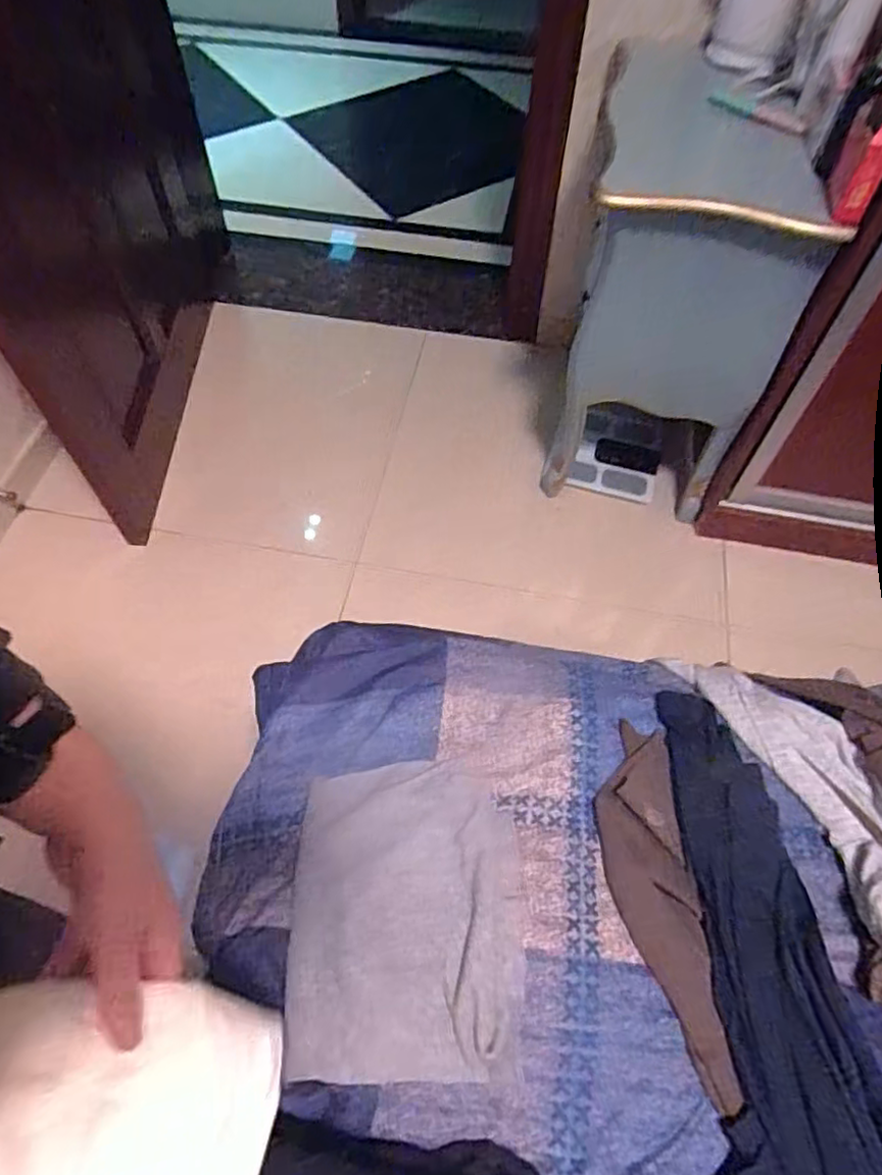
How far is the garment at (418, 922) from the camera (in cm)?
54.0
